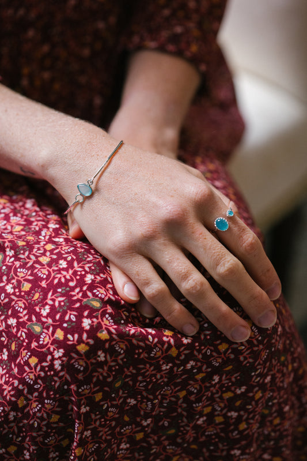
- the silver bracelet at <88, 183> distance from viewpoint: 17 in
